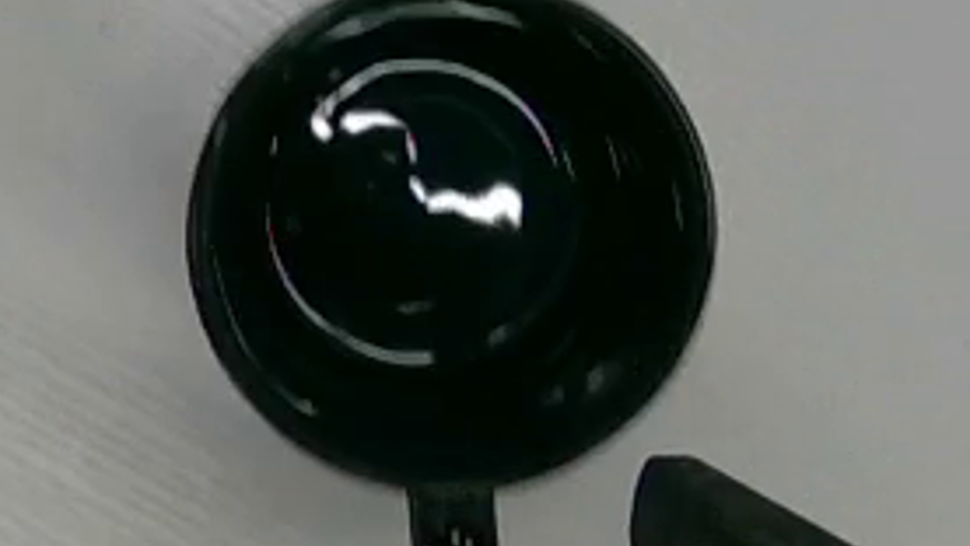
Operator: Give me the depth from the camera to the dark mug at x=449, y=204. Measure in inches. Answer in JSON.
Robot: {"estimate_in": 11.9}
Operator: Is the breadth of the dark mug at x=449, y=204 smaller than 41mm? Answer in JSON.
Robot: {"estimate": false}
